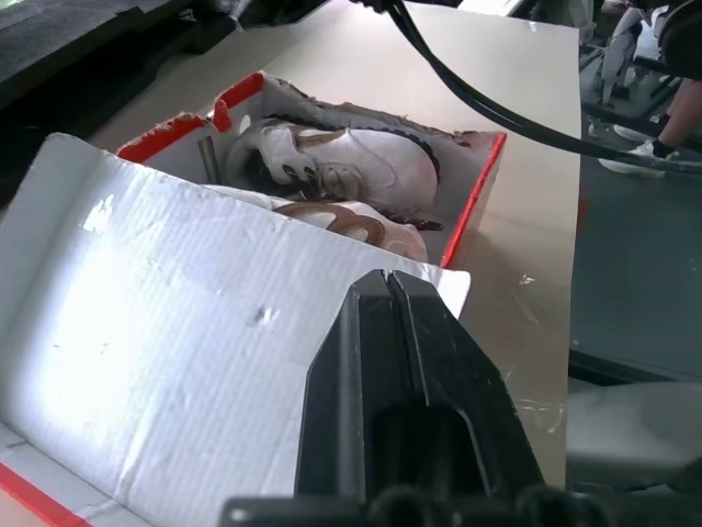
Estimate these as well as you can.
Point [120, 474] sits 0.166 metres from the camera.
The distance from the camera to the shoes at [351, 158] comes out to 0.248 metres.
The camera sees point [163, 75] at a depth of 0.478 metres.
A string stretched from point [120, 474] to the shoes at [351, 158] would measure 0.187 metres.
